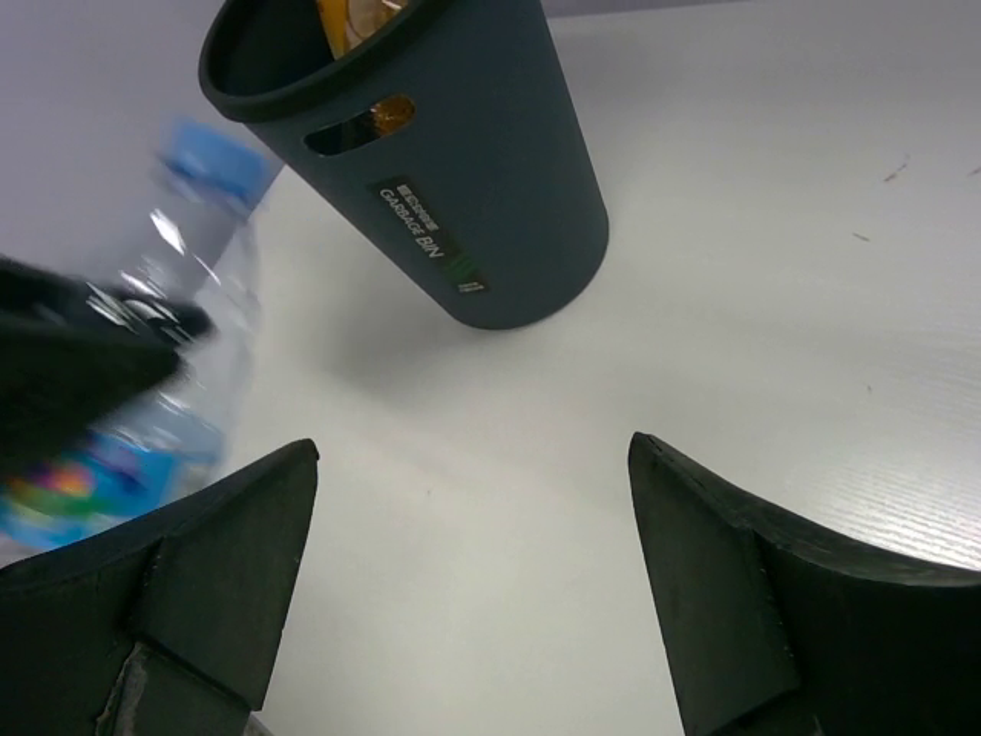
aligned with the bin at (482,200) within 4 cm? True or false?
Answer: False.
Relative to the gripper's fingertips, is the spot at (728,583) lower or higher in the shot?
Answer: Lower.
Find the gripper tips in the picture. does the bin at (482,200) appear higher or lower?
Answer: Higher.
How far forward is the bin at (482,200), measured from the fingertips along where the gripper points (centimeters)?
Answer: 22.3
